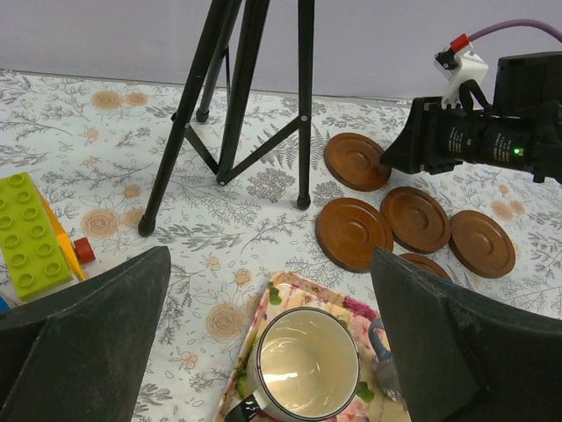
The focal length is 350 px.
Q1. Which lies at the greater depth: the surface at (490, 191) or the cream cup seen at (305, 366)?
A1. surface at (490, 191)

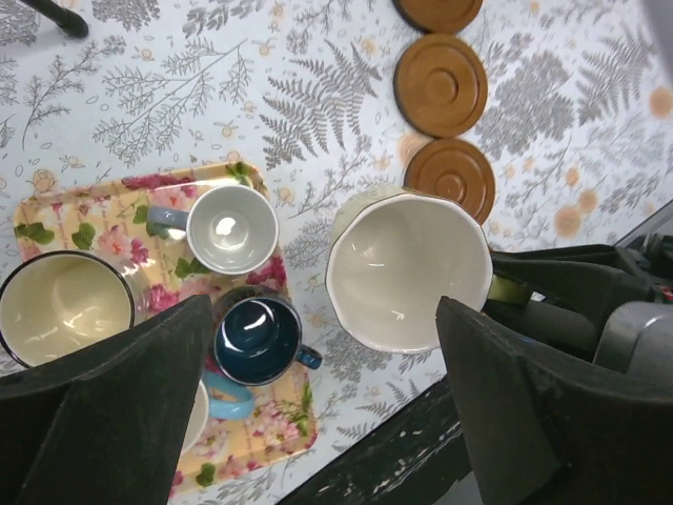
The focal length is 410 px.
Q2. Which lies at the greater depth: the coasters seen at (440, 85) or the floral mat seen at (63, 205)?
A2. coasters

